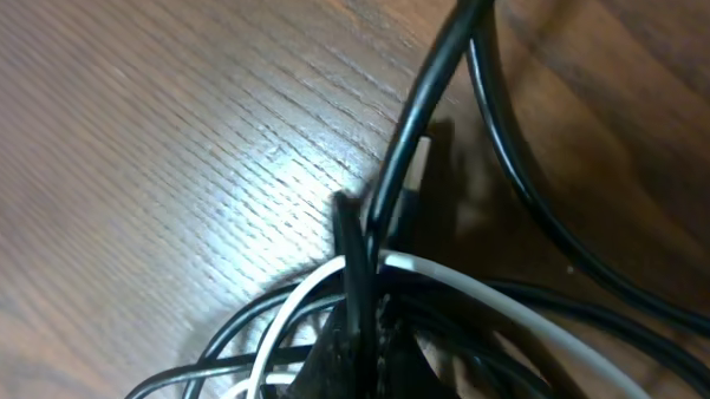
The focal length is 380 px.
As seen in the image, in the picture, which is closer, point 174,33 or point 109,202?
point 174,33

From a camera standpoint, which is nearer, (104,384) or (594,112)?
(594,112)

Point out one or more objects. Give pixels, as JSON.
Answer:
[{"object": "white cable", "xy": [490, 290]}, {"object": "black cable", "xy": [425, 97]}]

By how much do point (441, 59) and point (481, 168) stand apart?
0.028 m

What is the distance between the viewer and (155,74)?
117 millimetres

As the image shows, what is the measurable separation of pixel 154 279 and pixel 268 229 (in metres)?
0.055

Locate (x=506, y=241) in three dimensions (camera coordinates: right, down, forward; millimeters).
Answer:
(38, 11, 97)

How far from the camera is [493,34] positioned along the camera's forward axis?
8.6cm

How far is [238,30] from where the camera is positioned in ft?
0.345

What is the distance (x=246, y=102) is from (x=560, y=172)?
85 millimetres

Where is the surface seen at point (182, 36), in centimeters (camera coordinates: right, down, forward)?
(-5.0, -4.7, 11.1)

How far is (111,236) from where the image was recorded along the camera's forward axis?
0.141 m

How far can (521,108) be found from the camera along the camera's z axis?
0.290 ft

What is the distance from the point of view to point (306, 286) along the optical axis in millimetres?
105

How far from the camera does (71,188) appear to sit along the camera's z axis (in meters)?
0.141

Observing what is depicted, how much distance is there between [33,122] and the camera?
13.8 centimetres

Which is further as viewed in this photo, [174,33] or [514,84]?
[174,33]
